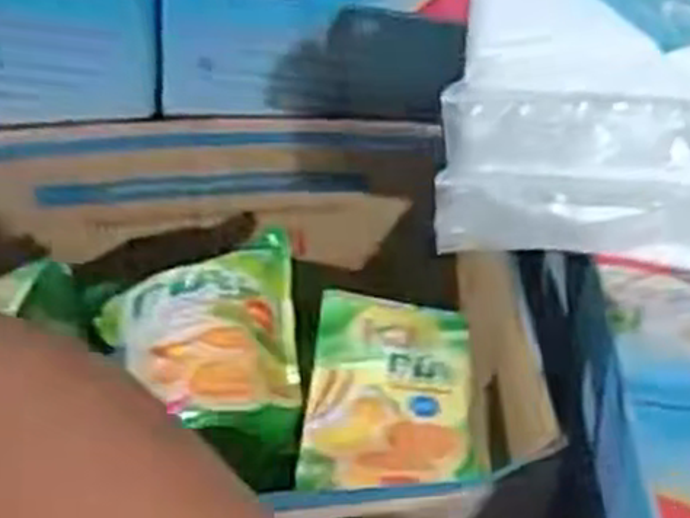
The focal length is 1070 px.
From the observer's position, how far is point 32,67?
94.2cm

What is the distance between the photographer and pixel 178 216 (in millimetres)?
930

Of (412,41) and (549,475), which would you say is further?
(412,41)

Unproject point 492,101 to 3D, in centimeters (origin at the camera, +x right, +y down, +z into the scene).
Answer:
(8.4, -9.0, 60.3)

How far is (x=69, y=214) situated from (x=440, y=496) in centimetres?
45.3

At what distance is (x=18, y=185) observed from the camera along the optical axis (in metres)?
0.90

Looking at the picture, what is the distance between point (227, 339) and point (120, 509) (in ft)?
1.41

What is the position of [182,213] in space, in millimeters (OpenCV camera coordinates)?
(-133, -39, 928)

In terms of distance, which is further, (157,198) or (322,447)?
(157,198)

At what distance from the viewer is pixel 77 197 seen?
906mm

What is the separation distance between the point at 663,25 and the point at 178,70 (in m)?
0.46

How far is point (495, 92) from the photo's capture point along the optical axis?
603 mm

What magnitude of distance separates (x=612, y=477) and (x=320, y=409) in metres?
0.20

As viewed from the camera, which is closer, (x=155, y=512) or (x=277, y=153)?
(x=155, y=512)

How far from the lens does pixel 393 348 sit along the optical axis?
2.504 feet

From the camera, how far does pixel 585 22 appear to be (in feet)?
2.04

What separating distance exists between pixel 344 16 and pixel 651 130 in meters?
0.38

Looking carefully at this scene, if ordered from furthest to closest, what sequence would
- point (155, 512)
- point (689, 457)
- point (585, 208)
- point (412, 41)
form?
point (412, 41) → point (585, 208) → point (689, 457) → point (155, 512)

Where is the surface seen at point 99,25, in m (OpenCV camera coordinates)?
(-0.199, -0.193, 0.917)

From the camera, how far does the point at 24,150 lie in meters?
0.91

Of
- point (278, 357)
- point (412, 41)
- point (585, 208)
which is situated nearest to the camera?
point (585, 208)

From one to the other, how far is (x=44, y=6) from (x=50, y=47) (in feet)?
0.13

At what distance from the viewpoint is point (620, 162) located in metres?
0.61
